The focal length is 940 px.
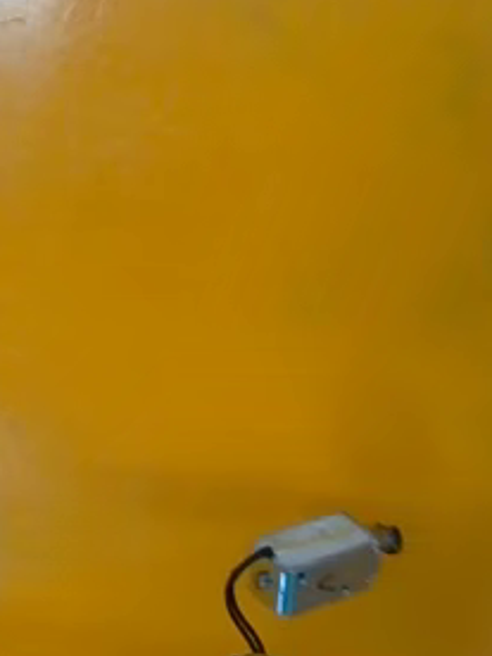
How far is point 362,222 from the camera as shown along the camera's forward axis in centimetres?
16.7

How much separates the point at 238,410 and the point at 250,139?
51 mm

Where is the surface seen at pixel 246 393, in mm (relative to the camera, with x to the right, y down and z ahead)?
(0, 12, 177)

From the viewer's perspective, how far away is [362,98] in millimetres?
160

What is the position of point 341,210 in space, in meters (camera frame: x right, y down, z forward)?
(0.017, -0.021, 0.166)

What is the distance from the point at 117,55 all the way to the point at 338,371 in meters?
0.069

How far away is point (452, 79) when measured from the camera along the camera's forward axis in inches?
6.25

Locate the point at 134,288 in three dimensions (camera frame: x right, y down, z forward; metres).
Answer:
(-0.020, -0.007, 0.171)

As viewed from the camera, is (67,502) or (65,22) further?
(67,502)

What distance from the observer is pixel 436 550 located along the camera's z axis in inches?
7.39

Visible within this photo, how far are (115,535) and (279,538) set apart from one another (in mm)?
33

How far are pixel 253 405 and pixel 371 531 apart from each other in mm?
35

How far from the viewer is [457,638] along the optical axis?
194 millimetres

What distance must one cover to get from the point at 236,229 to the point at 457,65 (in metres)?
0.048

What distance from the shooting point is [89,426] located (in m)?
0.180

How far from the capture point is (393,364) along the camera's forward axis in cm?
17.5

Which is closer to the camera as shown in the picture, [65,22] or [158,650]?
[65,22]

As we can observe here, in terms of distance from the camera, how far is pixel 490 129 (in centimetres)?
16.1

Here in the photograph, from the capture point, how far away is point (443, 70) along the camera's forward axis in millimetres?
158

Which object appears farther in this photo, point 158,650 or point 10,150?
point 158,650

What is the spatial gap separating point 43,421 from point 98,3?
0.077 m
